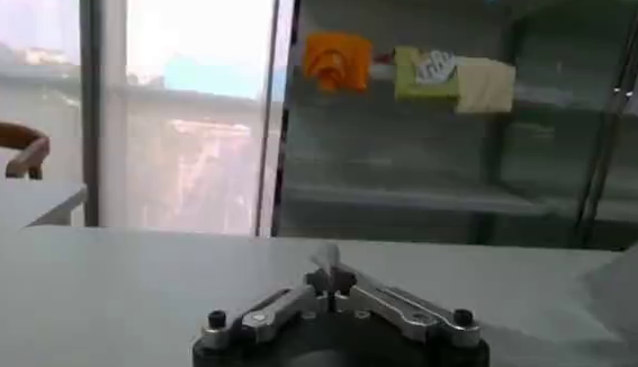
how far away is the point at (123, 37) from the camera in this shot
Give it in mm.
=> Roughly 1426 mm.
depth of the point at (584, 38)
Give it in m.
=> Roughly 1.194 m.
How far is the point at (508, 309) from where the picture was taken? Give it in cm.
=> Roughly 40.8 cm.
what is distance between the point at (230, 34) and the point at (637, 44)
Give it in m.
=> Roughly 1.323 m.
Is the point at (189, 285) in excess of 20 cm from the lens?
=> Yep.
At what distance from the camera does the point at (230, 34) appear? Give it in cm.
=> Roughly 147.6 cm.
